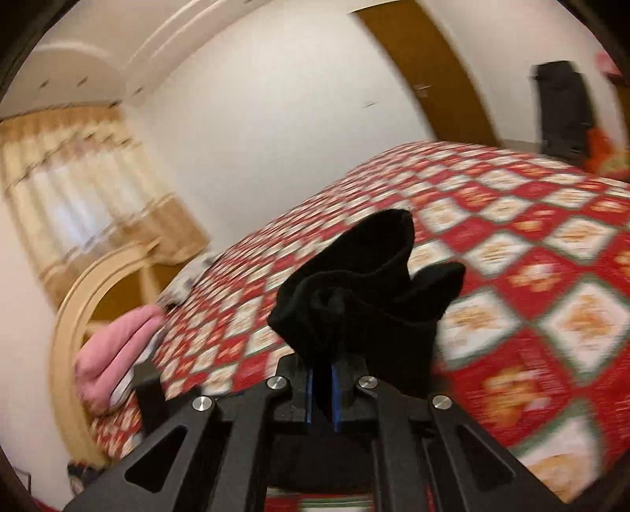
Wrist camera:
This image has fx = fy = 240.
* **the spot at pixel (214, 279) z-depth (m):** 1.17
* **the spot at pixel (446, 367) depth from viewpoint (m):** 0.21
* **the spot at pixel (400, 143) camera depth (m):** 2.06
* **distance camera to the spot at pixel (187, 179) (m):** 2.08
